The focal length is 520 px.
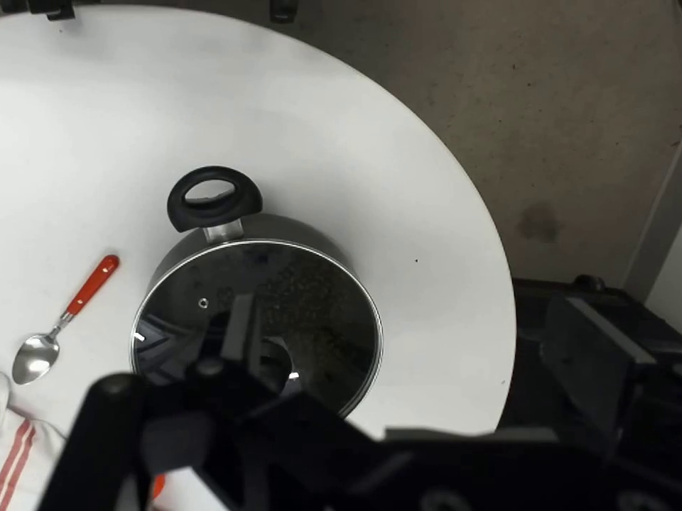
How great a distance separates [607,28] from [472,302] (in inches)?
42.67

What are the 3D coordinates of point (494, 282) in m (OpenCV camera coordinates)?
(0.187, 0.034, 0.655)

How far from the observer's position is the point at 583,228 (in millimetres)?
1608

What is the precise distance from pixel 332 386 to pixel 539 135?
1.17 metres

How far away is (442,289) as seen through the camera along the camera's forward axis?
0.65 meters

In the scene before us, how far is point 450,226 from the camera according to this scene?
0.61 meters

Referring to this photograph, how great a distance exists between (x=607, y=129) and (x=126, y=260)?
138.3 cm

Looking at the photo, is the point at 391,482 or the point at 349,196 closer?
the point at 391,482

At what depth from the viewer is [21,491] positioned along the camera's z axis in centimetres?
63.7

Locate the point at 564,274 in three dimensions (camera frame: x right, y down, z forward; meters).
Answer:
(0.688, 0.059, 1.672)

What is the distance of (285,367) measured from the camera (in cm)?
48.9

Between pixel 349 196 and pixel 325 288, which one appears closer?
pixel 325 288

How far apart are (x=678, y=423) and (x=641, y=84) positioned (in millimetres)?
1619

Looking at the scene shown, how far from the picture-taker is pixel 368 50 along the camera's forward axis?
1283mm

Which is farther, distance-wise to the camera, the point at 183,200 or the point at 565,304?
the point at 183,200

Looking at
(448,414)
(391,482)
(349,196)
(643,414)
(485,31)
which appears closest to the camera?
(391,482)

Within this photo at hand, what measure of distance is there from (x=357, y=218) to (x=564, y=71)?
1.08 meters

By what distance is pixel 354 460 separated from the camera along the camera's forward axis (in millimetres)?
84

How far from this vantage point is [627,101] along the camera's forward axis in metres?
1.47

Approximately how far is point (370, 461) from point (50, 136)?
0.52m

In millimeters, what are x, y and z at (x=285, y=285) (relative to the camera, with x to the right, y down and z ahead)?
(-54, 29, 502)

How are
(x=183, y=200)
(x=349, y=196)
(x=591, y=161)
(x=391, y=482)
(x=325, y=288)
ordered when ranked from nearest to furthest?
(x=391, y=482) < (x=183, y=200) < (x=325, y=288) < (x=349, y=196) < (x=591, y=161)

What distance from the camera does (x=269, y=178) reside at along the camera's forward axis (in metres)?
0.55
